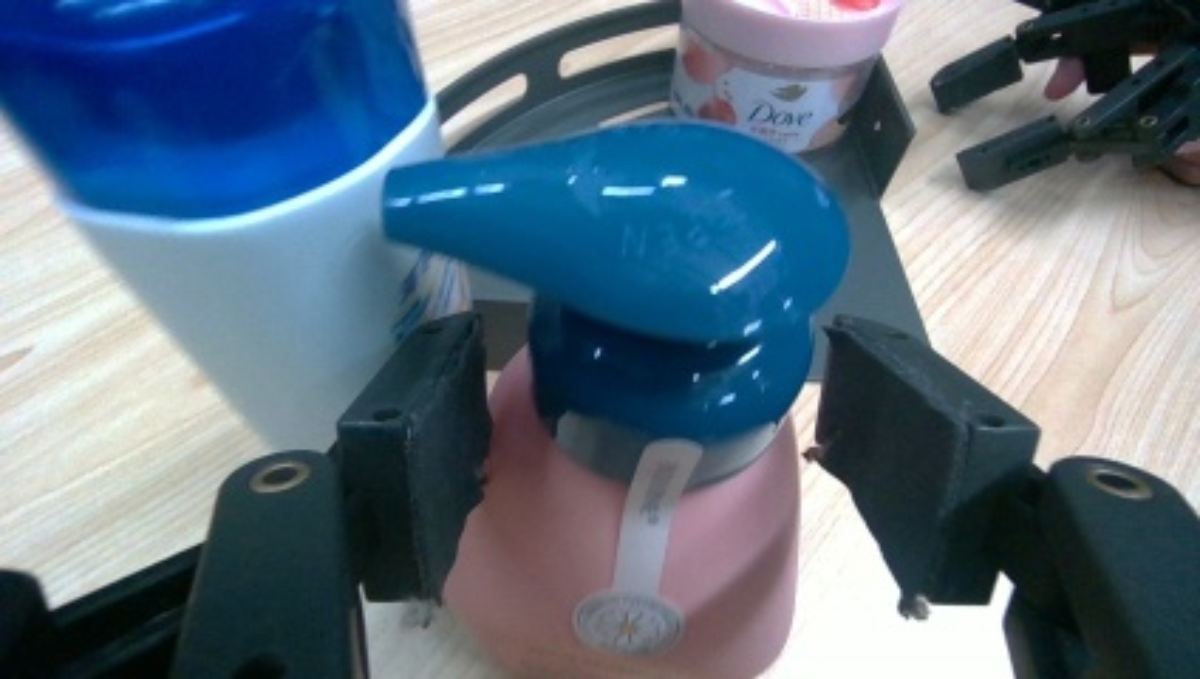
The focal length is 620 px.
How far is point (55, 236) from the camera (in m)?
0.25
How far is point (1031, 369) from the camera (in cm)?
23.7
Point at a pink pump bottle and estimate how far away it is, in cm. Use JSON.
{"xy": [669, 230], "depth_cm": 5.4}
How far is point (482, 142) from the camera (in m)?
0.29
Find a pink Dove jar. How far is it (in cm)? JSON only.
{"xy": [776, 57], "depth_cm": 25.3}
